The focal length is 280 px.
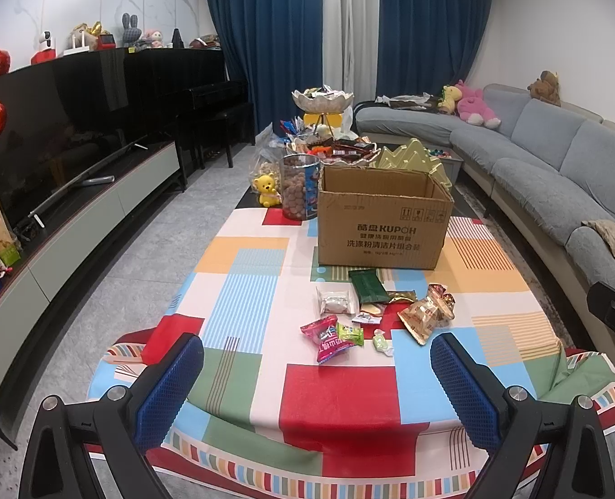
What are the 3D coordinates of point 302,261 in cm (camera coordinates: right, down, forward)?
(-1.0, 2.4, 55.0)

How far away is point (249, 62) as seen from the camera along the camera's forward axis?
2.338 m

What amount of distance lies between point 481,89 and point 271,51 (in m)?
2.286

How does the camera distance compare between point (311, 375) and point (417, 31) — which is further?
point (417, 31)

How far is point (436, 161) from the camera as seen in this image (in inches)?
24.40

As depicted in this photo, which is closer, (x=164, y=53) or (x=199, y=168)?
(x=164, y=53)

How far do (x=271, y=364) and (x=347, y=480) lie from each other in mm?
197

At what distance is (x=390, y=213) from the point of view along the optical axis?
448 mm

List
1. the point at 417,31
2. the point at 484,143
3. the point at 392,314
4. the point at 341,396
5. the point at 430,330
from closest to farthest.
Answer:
the point at 341,396 → the point at 430,330 → the point at 392,314 → the point at 484,143 → the point at 417,31

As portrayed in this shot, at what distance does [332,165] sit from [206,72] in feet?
8.088

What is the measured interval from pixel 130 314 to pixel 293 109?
243.0 centimetres

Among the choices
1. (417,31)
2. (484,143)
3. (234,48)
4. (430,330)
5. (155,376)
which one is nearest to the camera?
(155,376)

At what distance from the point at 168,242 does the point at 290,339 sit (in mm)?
1211

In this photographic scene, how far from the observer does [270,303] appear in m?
0.462

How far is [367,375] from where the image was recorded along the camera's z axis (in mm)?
346

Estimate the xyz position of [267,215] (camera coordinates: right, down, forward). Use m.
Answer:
(-0.101, -0.087, 0.705)

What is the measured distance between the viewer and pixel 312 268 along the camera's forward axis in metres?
0.531

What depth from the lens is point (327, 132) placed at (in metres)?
1.116

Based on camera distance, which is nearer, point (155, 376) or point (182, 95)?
point (155, 376)

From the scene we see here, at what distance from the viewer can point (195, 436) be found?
0.246m

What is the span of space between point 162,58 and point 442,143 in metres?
2.224

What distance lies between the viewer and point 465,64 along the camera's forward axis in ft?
6.937

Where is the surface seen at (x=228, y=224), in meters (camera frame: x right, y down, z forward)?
(-0.197, -0.062, 0.674)
